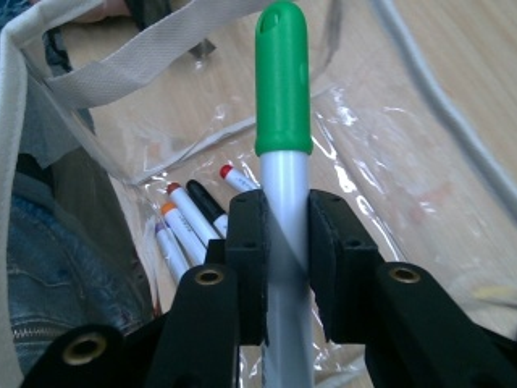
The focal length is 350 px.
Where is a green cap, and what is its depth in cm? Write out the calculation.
Position in the image: (281, 84)
Endpoints: (256, 78), (307, 78)
Apparent size = 307 - 256 = 51 px
Physical size: about 1.7 cm
Distance = focal length * physical size / apparent size = 350 * 1.7 / 51 = 11.7 cm
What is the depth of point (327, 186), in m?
0.337
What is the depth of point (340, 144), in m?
0.350
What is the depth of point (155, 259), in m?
0.317
